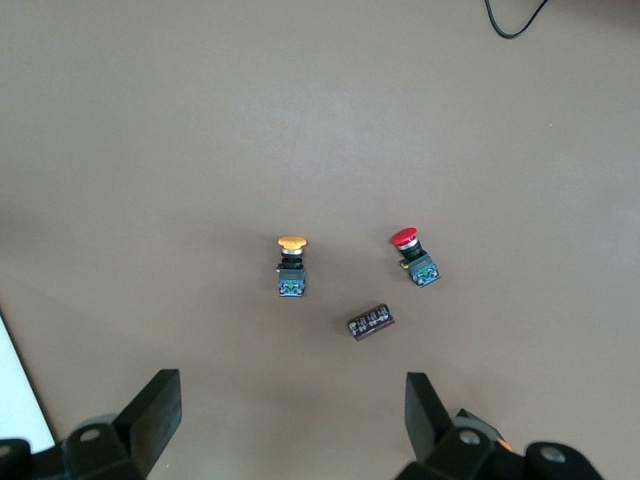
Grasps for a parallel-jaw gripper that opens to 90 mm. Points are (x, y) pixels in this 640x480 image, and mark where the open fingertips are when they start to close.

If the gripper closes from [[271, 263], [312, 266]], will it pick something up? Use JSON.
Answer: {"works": true}

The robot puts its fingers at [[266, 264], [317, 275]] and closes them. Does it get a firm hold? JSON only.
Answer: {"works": true}

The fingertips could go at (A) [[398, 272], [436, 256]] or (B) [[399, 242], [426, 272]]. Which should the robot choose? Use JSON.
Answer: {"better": "A", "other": "too_narrow"}

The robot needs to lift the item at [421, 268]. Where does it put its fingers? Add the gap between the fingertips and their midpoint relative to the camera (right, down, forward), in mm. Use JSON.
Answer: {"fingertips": [[394, 267], [431, 247]], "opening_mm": 59, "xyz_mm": [127, 22, 544]}

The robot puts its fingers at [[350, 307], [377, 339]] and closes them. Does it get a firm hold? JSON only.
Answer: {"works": true}

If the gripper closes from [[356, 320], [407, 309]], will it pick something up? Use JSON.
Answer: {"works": false, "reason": "finger_hits_object"}

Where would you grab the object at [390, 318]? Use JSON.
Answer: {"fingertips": [[362, 306], [379, 334]]}

